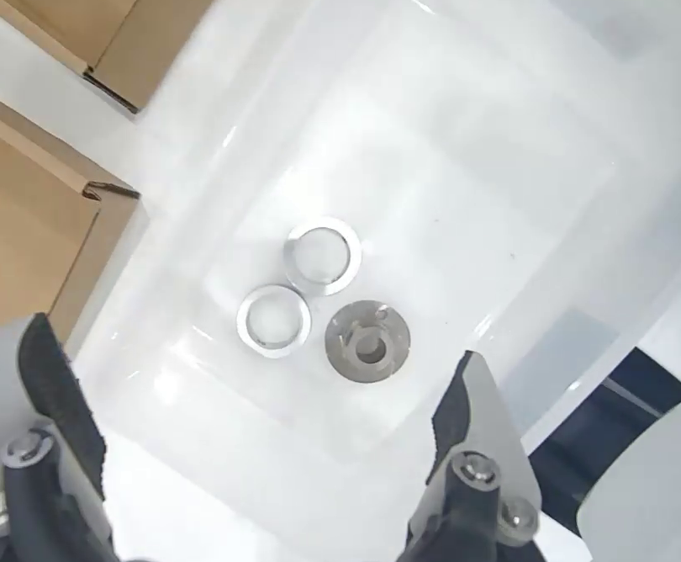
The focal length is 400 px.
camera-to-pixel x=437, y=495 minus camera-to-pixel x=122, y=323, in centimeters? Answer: Looks like -17.7 centimetres.
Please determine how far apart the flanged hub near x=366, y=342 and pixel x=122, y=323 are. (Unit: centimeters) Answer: About 17.1 centimetres, straight-line.
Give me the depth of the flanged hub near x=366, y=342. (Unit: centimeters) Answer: It's 26.6 centimetres away.
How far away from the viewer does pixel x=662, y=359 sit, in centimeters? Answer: 71.4 centimetres.
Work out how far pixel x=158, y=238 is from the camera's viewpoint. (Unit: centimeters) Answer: Somewhere near 25.9 centimetres.
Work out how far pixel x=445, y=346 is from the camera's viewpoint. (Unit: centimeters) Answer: Depth: 28.7 centimetres.
